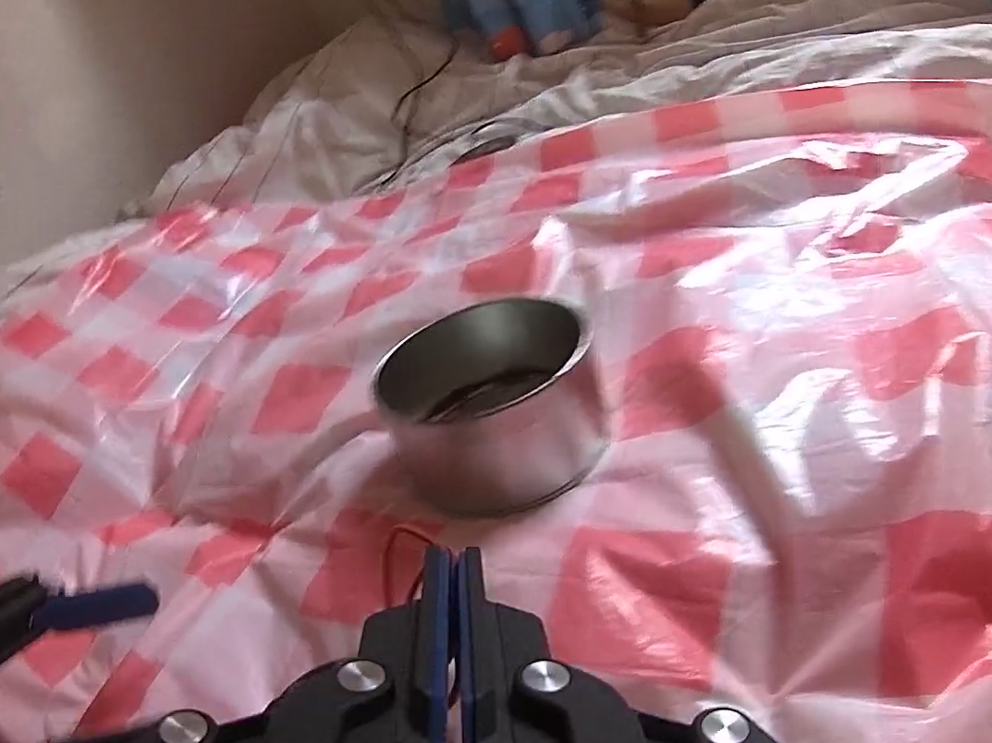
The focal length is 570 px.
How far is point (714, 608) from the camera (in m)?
0.157
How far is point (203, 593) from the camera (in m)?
0.270
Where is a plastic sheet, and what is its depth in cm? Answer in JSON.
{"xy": [884, 505], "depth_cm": 13.6}
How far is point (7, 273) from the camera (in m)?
0.452
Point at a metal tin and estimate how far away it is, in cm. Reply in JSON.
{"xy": [504, 368], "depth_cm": 27.8}
